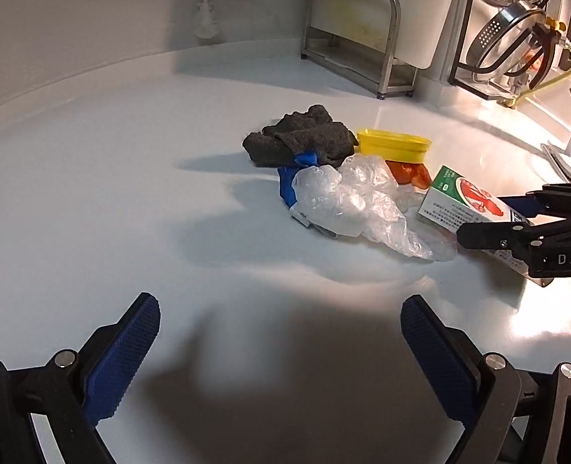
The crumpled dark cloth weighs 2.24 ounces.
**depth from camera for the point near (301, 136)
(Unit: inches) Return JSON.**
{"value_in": 9}

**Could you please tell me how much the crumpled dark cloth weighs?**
The crumpled dark cloth weighs 2.24 ounces.

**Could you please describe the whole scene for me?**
Several items, including a crumpled dark cloth, a piece of clear plastic and a small yellow object, are gathered on a pale, smooth surface. A black gripper at the right is by a box with green, white and red on it, while two more dark gripper fingers reach in from the bottom corners. Metal racks and kitchen-like items stand in the background.

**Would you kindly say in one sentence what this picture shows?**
The picture shows robot grippers over a pale work surface with a small group of assorted items on it.

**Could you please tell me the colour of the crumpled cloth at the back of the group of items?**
The crumpled cloth is dark grey.

